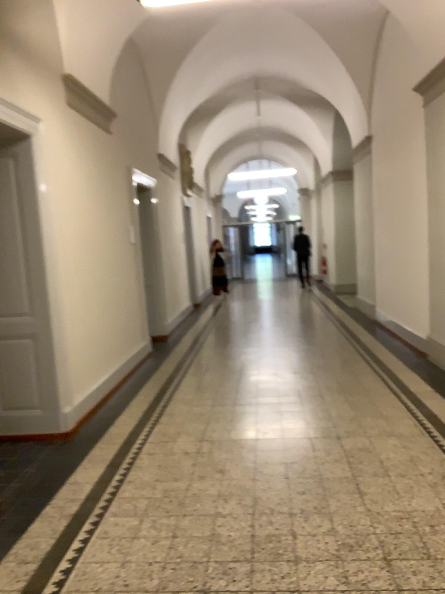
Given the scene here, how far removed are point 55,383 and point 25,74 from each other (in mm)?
2343

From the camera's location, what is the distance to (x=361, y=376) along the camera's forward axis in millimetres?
4992

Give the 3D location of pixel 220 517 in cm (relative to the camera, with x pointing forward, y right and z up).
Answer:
(263, -2, -117)

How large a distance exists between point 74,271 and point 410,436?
120 inches

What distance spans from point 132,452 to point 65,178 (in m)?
2.39

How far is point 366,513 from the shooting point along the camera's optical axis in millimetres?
2605

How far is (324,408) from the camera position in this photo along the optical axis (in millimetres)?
4195

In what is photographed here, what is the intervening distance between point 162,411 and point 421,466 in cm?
219

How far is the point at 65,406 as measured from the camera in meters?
4.03

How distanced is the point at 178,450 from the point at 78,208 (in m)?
2.39

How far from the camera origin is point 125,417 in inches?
167

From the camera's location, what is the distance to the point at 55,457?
11.7 feet

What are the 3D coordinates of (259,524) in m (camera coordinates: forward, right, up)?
(2.55, 0.19, -1.17)

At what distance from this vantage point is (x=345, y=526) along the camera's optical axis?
2.49m

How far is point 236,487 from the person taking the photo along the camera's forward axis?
2.94m

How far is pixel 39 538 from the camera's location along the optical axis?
2.56m

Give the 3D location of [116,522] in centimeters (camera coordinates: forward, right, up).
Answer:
(266, -58, -121)

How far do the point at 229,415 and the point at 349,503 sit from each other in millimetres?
1606
